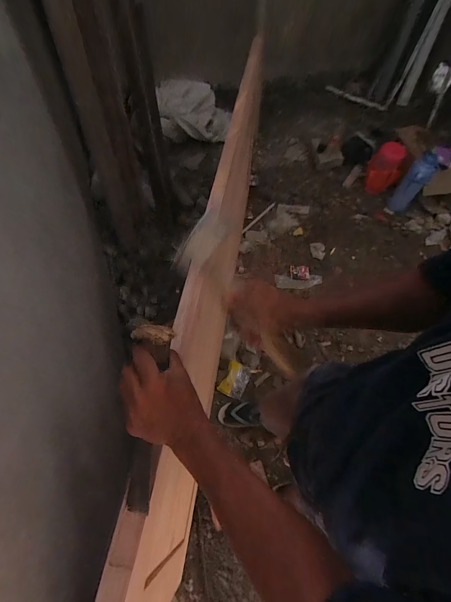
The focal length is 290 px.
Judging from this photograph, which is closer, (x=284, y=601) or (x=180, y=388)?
(x=284, y=601)

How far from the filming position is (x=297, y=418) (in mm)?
527

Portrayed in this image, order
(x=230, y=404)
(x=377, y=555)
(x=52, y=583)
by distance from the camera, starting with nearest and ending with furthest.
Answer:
(x=377, y=555) → (x=52, y=583) → (x=230, y=404)

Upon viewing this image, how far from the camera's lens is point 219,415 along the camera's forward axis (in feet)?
4.333

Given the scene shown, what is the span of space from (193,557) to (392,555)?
1.108 m

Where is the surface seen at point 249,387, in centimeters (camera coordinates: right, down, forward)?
(12.2, 45.4, 143.8)

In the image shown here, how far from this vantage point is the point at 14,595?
0.288 metres

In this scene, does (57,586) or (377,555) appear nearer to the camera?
(377,555)

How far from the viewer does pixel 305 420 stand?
503 millimetres

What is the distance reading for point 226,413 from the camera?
1324 mm

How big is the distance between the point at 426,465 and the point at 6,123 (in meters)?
0.974

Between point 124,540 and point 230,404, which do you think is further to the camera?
point 230,404

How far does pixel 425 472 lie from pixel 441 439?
0.105 feet

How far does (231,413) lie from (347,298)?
3.455 ft

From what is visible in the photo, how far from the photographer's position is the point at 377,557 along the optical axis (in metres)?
0.291

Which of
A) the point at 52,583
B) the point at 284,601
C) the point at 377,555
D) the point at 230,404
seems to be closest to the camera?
the point at 284,601

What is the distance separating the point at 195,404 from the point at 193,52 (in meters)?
0.493

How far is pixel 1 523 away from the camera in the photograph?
0.301 meters

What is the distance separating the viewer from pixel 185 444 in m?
0.339

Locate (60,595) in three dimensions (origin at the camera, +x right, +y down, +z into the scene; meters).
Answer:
(-0.217, 0.391, 0.355)

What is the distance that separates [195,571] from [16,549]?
1.061m

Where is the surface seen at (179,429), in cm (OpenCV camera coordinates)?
(-5.5, 15.9, 34.0)

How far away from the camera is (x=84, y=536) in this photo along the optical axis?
44.7 cm
